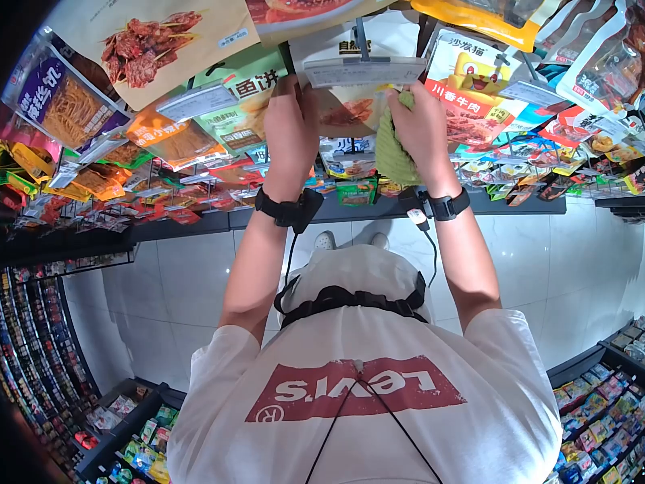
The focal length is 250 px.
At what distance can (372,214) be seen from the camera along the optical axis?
1.364 metres

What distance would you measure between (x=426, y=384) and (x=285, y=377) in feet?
0.494

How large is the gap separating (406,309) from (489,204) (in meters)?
1.276

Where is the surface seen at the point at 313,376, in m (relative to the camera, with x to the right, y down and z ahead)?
(-0.013, 0.144, 0.238)

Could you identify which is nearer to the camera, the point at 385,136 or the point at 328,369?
the point at 328,369

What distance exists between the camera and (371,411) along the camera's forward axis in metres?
0.183

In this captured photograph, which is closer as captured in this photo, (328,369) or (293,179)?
(328,369)

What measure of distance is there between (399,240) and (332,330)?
133.6 centimetres

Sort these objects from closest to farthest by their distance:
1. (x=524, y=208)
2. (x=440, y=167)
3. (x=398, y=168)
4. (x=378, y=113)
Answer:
1. (x=440, y=167)
2. (x=378, y=113)
3. (x=398, y=168)
4. (x=524, y=208)

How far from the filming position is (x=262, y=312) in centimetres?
39.1

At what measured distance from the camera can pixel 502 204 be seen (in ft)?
4.011

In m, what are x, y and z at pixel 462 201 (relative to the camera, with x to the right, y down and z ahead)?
(0.193, -0.057, 0.301)

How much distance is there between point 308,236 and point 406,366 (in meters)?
1.349

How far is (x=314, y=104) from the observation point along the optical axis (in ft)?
0.973

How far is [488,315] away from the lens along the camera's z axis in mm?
297

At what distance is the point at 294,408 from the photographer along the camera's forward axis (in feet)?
0.648

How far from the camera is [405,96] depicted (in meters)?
0.289

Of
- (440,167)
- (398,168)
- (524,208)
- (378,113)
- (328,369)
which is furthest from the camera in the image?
(524,208)

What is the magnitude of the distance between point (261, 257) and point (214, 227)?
139.6cm

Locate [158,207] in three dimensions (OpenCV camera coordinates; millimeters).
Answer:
(-889, -188, 1113)

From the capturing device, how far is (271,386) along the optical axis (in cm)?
23.3

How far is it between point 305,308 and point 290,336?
0.383ft
